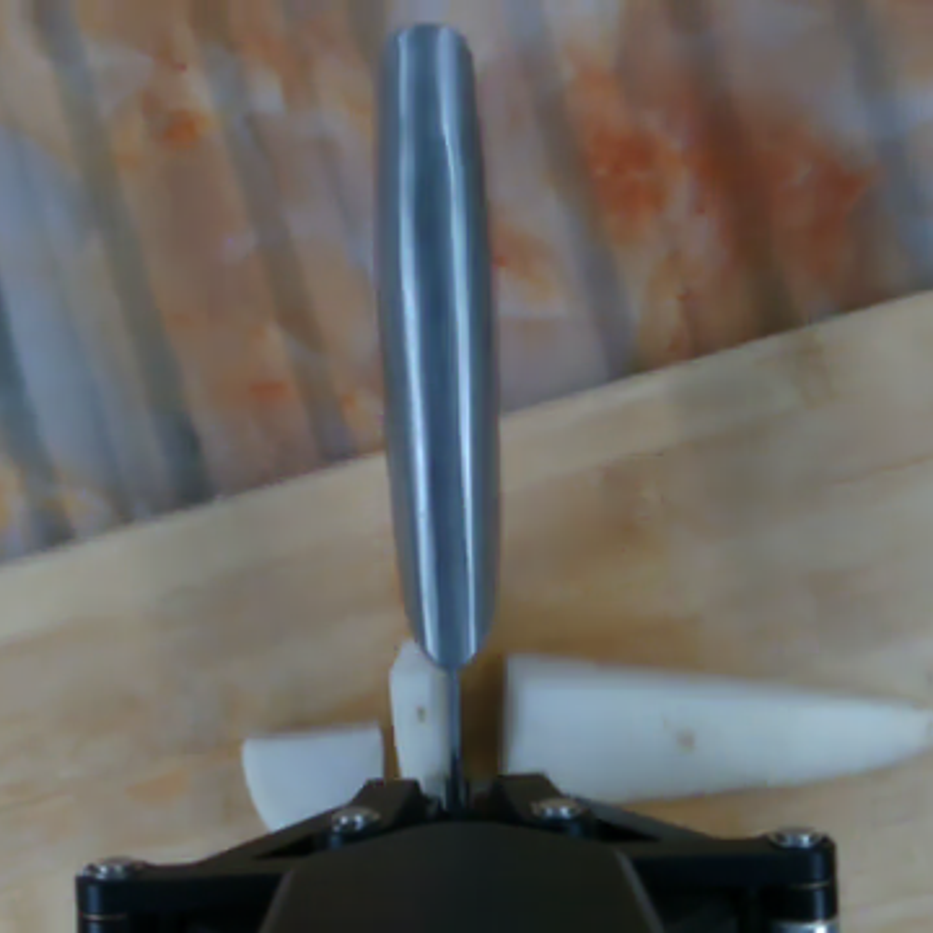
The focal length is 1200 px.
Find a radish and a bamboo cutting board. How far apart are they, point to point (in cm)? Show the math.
Radish: at (638, 734), depth ≈ 27.3 cm
Bamboo cutting board: at (776, 522), depth ≈ 29.0 cm
Gap in the image plane ≈ 5.9 cm
Depth gap = 29.0 − 27.3 = 1.7 cm
Distance = √(gap in the image plane² + depth gap²) = √(5.9² + 1.7²) = 6.1 cm
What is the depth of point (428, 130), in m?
0.137
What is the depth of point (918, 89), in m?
0.307
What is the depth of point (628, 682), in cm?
27.6
